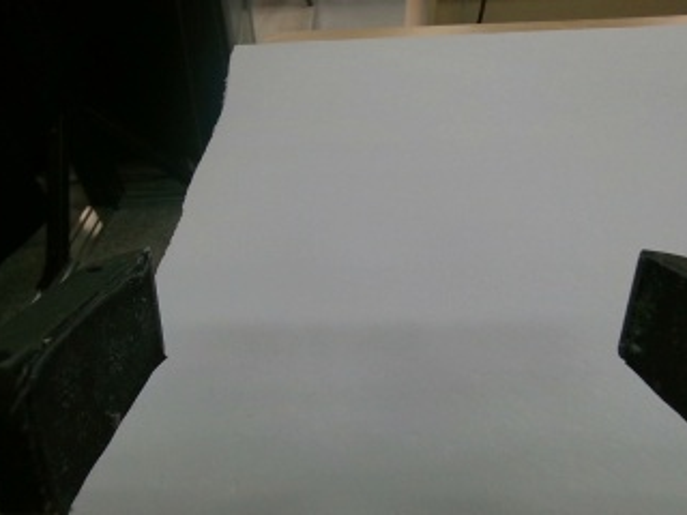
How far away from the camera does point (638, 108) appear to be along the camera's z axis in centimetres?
28.4

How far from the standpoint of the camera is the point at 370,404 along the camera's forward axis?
15.0 cm

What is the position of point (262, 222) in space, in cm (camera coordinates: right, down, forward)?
(-3.8, -1.7, 22.0)

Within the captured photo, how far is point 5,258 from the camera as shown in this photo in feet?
3.897

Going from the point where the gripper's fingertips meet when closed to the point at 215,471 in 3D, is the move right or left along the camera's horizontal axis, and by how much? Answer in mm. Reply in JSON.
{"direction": "left", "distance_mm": 47}

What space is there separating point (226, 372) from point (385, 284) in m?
0.070

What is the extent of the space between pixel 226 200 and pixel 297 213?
0.038 metres

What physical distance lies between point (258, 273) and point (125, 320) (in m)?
0.120

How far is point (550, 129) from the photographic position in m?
0.269

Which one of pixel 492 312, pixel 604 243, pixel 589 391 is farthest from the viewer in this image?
pixel 604 243

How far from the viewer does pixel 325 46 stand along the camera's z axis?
374mm

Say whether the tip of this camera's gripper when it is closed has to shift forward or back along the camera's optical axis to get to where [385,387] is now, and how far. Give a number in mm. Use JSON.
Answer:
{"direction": "forward", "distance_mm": 43}

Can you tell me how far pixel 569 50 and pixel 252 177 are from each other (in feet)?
0.884

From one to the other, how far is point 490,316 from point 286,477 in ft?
0.300

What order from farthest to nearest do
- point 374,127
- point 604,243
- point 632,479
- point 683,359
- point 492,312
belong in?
point 374,127 > point 604,243 > point 492,312 > point 632,479 > point 683,359

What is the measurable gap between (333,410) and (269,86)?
246mm

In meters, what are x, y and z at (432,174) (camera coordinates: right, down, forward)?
(0.046, -0.043, 0.242)

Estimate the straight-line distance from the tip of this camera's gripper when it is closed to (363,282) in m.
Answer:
0.079

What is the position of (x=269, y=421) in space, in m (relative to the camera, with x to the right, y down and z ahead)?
(-0.024, 0.052, 0.147)

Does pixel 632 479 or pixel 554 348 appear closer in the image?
pixel 632 479

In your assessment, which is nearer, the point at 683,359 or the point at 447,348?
the point at 683,359

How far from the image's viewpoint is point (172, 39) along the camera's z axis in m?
1.247

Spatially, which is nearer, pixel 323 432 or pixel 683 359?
pixel 683 359

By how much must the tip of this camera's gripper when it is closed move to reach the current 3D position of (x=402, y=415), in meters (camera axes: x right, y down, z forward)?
(0.009, 0.048, 0.035)

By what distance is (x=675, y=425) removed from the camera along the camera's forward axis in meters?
0.138

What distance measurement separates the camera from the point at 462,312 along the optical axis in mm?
176

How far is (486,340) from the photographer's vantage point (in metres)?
0.166
